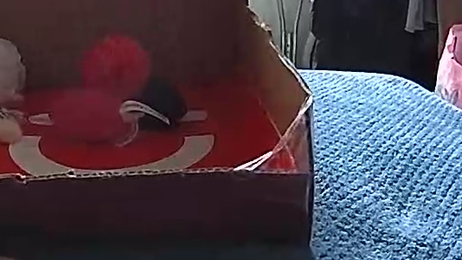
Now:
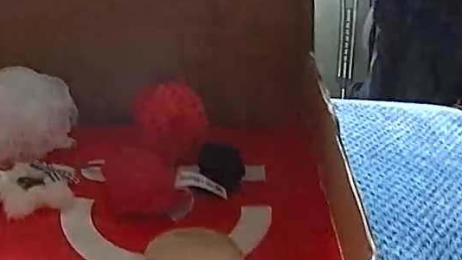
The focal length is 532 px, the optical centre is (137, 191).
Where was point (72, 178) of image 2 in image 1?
[20, 119]
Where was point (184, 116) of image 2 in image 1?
[129, 62]
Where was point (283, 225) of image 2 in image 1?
[224, 143]
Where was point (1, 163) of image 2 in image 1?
out of view
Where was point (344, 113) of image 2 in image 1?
hidden
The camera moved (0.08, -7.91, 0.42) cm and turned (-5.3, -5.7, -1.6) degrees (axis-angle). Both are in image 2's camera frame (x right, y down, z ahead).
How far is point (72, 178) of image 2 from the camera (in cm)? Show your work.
Same point in image 1: (20, 119)
Lens distortion: small
With the camera's turn undone = (20, 119) rotated by (5.3, 5.7, 1.6) degrees = (76, 67)
Parallax in y = 67 - 178 = -111 px
Pixels from centre = 67 - 191 = -124 px
Depth = (focal length * move down - pixels from centre * move ahead) / parallax = (532 * (-7.91) - (-124) * 0.42) / (-111) = (-4208.12 - (-52.08)) / (-111) = -4156.04 / (-111) = 37.4 cm
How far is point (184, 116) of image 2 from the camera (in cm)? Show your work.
Same point in image 1: (129, 62)
Lens distortion: small
With the camera's turn undone = (129, 62) rotated by (5.3, 5.7, 1.6) degrees = (187, 8)
Parallax in y = 8 - 116 = -108 px
Pixels from centre = 8 - 191 = -183 px
Depth = (focal length * move down - pixels from centre * move ahead) / parallax = (532 * (-7.91) - (-183) * 0.42) / (-108) = (-4208.12 - (-76.86)) / (-108) = -4131.26 / (-108) = 38.3 cm
